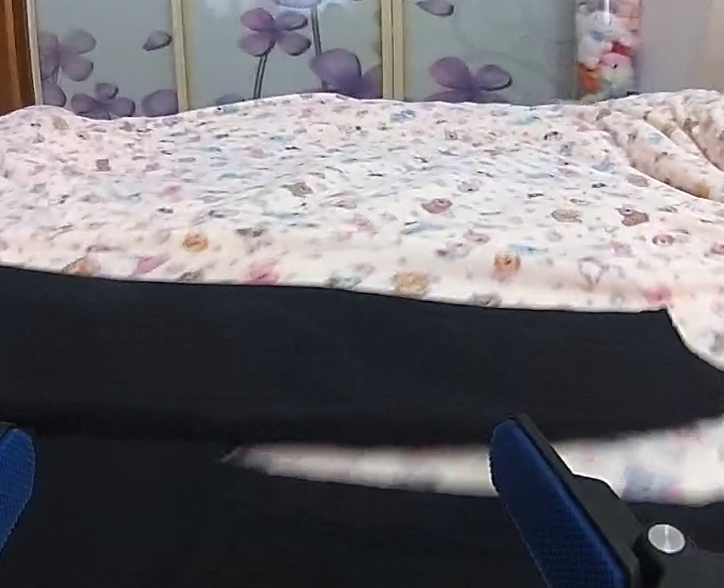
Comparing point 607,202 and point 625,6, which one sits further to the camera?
point 625,6

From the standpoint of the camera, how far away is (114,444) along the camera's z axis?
28.2cm

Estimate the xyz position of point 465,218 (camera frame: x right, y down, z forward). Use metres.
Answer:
(0.122, -0.085, 0.633)

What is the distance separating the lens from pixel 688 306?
431mm

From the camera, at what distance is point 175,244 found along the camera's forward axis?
527 mm

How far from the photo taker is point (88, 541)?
22.2 cm

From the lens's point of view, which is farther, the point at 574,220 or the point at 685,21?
the point at 685,21

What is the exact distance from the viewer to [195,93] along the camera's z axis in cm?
205.2

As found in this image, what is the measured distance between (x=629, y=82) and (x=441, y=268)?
1.640 m

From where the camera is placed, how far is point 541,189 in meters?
0.727

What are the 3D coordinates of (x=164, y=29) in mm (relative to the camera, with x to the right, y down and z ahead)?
(-759, -1063, 1931)

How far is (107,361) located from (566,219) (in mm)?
514

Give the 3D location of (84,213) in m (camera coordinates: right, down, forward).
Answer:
(-0.358, -0.104, 0.651)

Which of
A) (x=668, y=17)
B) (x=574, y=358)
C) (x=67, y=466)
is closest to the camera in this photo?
(x=67, y=466)

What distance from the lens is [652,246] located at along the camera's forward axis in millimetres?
547

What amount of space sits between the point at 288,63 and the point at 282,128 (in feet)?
3.519

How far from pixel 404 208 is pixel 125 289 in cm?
35.4

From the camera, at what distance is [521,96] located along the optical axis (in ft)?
6.656

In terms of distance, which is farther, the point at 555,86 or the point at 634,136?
the point at 555,86

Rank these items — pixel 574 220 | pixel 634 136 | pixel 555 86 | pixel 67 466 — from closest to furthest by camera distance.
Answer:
pixel 67 466 → pixel 574 220 → pixel 634 136 → pixel 555 86

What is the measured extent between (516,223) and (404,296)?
9.69 inches

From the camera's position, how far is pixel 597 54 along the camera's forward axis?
168.4 cm

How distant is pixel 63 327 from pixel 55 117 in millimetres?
955
